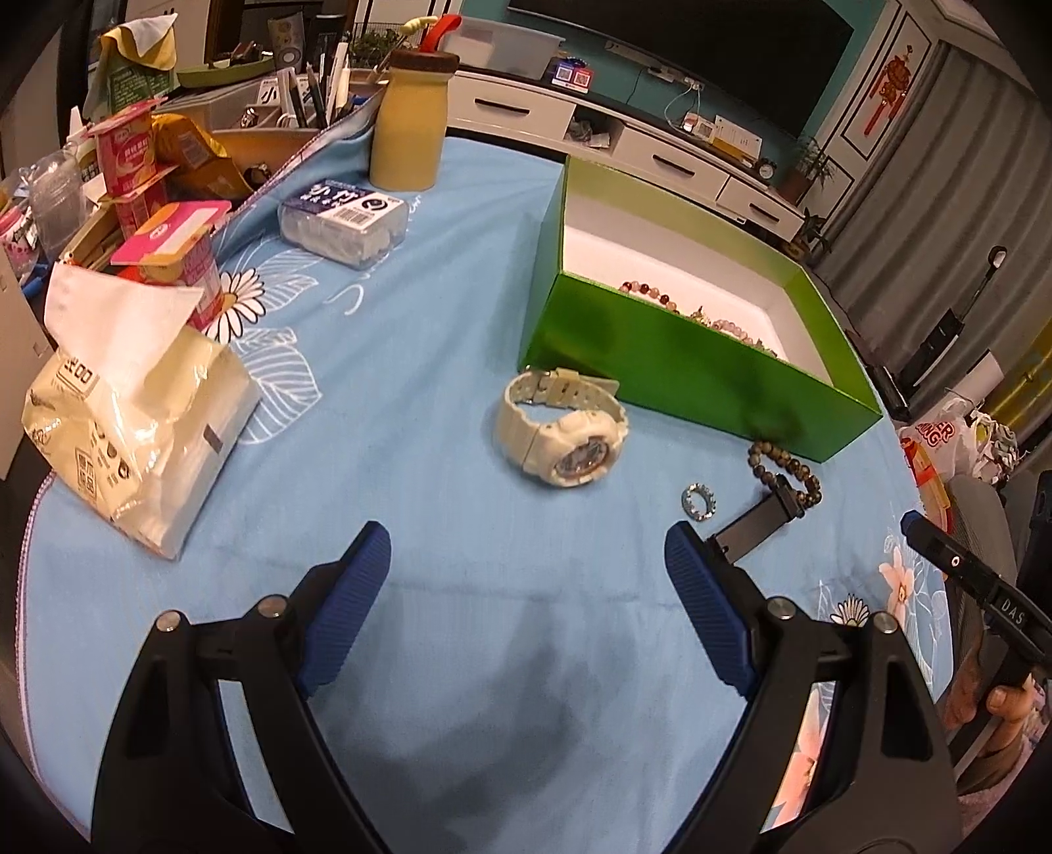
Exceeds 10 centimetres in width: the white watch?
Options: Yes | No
No
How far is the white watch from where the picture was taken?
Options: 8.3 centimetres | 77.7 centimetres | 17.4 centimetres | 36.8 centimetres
17.4 centimetres
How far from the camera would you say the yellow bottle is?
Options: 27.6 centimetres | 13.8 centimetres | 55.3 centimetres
27.6 centimetres
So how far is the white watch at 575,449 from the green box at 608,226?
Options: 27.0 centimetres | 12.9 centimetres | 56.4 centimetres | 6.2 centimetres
27.0 centimetres
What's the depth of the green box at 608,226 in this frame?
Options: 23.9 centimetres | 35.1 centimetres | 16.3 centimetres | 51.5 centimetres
35.1 centimetres
